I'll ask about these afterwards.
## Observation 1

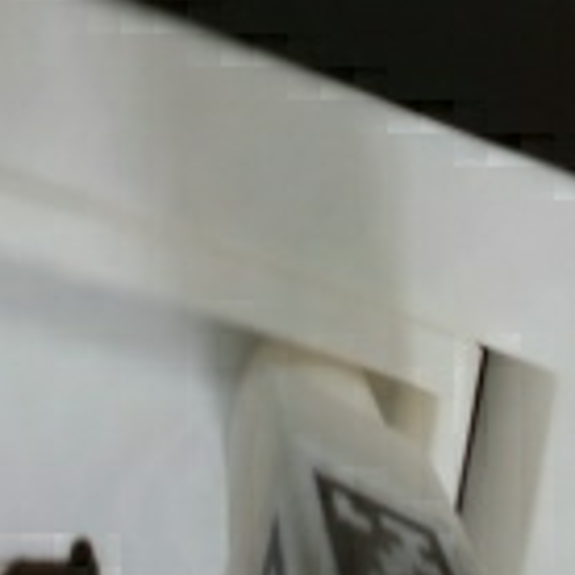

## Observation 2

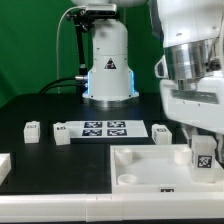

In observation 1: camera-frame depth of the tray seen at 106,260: 4.3 inches
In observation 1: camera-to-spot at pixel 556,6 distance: 5.5 inches
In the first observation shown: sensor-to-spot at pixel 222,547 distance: 5.7 inches
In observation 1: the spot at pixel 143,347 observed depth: 5.4 inches
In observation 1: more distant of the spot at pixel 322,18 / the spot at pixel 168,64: The spot at pixel 322,18
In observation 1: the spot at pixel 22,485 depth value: 5.4 inches
